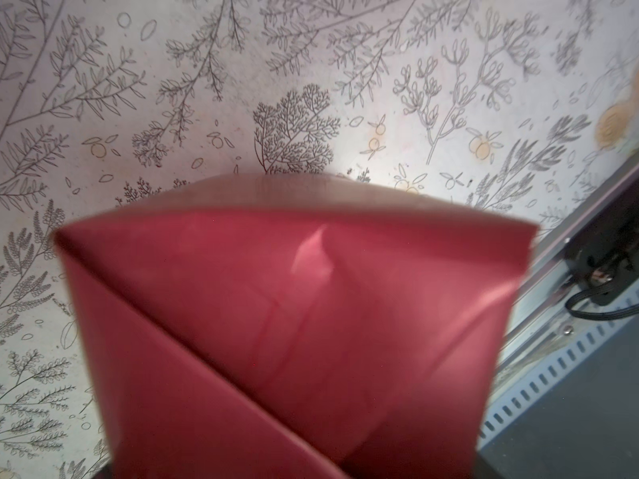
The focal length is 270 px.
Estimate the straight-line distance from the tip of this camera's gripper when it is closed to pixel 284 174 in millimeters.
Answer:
112

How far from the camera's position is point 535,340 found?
0.256 metres

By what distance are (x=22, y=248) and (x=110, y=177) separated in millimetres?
66

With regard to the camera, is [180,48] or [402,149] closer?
[180,48]

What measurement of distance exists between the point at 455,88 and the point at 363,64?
6.3 centimetres

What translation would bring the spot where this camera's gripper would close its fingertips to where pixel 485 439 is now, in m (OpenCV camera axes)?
(0.175, 0.134, 0.186)

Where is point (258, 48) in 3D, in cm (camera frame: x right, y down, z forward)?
(-3.5, -9.8, 15.0)

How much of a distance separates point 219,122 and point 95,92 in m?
0.063

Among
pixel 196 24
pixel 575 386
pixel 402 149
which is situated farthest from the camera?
pixel 575 386

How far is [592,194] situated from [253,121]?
0.868ft

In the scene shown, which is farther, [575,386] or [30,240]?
[575,386]

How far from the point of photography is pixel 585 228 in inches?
9.26

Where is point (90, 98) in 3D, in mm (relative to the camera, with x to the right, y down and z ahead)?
(-122, -70, 135)

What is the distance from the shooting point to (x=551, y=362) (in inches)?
10.54

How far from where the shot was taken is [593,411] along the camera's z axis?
302mm

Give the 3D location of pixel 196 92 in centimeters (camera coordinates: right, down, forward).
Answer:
(-6.9, -7.6, 14.7)

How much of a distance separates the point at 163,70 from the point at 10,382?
0.213m

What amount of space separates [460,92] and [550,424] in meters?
0.326

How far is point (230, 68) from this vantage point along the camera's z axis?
14.9cm

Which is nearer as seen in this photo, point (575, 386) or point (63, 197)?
point (63, 197)

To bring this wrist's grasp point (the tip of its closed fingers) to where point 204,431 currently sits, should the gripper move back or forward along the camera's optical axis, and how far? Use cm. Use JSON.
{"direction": "back", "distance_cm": 4.0}

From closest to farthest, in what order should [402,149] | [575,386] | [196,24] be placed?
[196,24]
[402,149]
[575,386]

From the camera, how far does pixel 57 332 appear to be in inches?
6.20

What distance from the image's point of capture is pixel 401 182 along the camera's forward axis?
0.623 ft

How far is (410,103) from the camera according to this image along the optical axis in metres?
0.178

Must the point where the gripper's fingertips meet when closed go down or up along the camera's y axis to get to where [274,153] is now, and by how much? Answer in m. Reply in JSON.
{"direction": "up", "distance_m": 0.104}

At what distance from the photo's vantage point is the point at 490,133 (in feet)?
0.646
